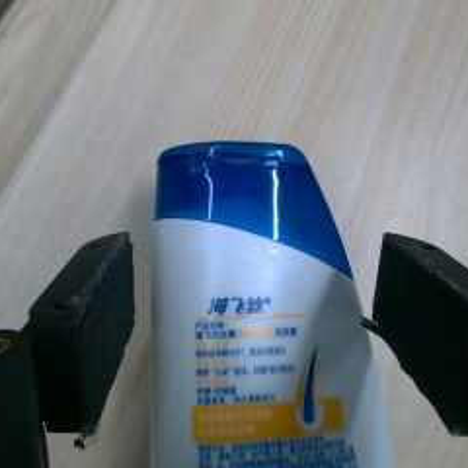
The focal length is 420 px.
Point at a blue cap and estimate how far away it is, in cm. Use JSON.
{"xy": [234, 190], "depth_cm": 10.4}
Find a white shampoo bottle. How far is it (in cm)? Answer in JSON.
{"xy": [264, 332], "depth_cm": 9.5}
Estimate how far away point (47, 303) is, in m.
0.068
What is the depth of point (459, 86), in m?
0.158
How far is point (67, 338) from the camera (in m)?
0.066
